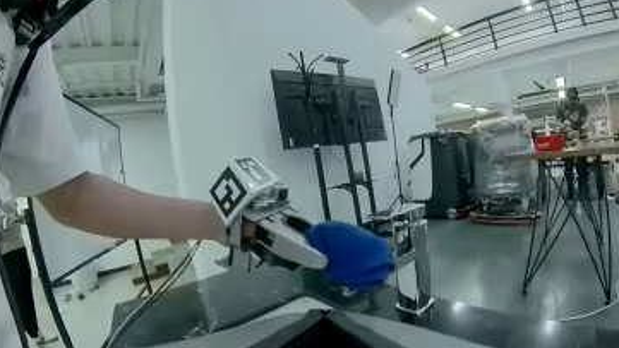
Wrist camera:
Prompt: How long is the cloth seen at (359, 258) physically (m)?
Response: Around 0.114 m, longest side.

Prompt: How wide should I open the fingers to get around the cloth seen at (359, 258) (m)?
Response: 0.073 m wide.

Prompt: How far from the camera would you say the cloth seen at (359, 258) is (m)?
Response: It's about 0.293 m away.

